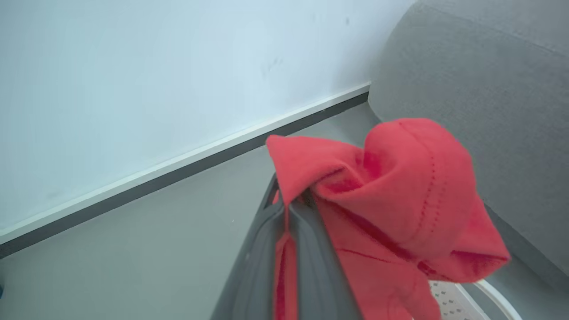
**Question:** how far is it the spot at pixel 471,28 to the spot at pixel 340,54
Measure in cm.
**Answer:** Approximately 26.2 centimeters.

**Question:** how far is it the spot at pixel 316,190 to the spot at pixel 206,155
Measure in cm.
**Answer:** Approximately 45.2 centimeters.

**Question:** how far is it the spot at pixel 65,295 to the spot at pixel 181,56
Measure in cm.
**Answer:** Approximately 47.5 centimeters.

